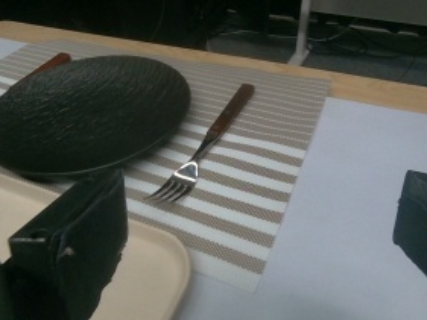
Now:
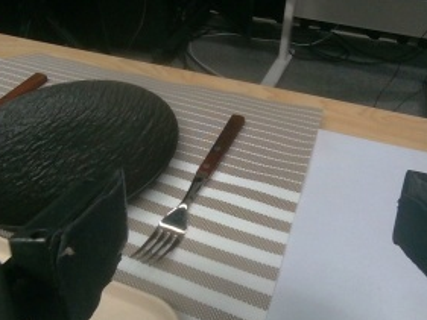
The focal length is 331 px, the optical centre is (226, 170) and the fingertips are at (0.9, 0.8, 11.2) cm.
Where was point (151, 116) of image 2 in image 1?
[165, 85]
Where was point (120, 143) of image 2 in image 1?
[137, 109]
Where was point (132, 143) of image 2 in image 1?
[148, 109]
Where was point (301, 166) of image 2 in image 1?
[308, 127]
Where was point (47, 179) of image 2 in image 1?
[70, 139]
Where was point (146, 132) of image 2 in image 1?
[161, 100]
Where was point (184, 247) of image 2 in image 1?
[194, 196]
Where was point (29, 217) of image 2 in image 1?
[53, 167]
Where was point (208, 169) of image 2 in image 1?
[218, 130]
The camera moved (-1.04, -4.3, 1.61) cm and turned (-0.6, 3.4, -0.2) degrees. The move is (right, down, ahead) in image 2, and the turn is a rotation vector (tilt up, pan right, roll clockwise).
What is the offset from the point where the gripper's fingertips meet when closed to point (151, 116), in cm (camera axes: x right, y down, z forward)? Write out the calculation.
Match in image 1: (165, 85)
Lens distortion: small
Without the rotation = (165, 85) rotated by (0.6, -3.4, 0.2) degrees = (145, 80)
Shift in y = 80 - 116 = -36 px
Pixels from centre = 80 - 170 = -90 px
Depth = (focal length * move down - pixels from centre * move ahead) / shift = (331 * (-4.3) - (-90) * 1.61) / (-36) = (-1423.3 - (-144.9)) / (-36) = -1278.4 / (-36) = 35.5 cm
Right of the camera = (x - centre x) * depth / focal length = (151 - 226) * 35.5 / 331 = -8.0 cm
Down from the camera = (y - centre y) * depth / focal length = (116 - 170) * 35.5 / 331 = -5.8 cm
Offset = (right, down, depth) - fingertips = (-8.0, -5.8, 35.5) - (0.9, 0.8, 11.2) = (-8.9, -6.6, 24.3) cm
Would the fingertips close on that exact spot? no
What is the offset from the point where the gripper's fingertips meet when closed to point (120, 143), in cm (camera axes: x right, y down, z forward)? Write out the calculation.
Match in image 1: (137, 109)
Lens distortion: small
Without the rotation = (137, 109) rotated by (0.6, -3.4, 0.2) degrees = (116, 104)
Shift in y = 104 - 143 = -39 px
Pixels from centre = 104 - 170 = -66 px
Depth = (focal length * move down - pixels from centre * move ahead) / shift = (331 * (-4.3) - (-66) * 1.61) / (-39) = (-1423.3 - (-106.26)) / (-39) = -1317.04 / (-39) = 33.8 cm
Right of the camera = (x - centre x) * depth / focal length = (120 - 226) * 33.8 / 331 = -10.8 cm
Down from the camera = (y - centre y) * depth / focal length = (143 - 170) * 33.8 / 331 = -2.8 cm
Offset = (right, down, depth) - fingertips = (-10.8, -2.8, 33.8) - (0.9, 0.8, 11.2) = (-11.7, -3.6, 22.6) cm
Would the fingertips close on that exact spot? no
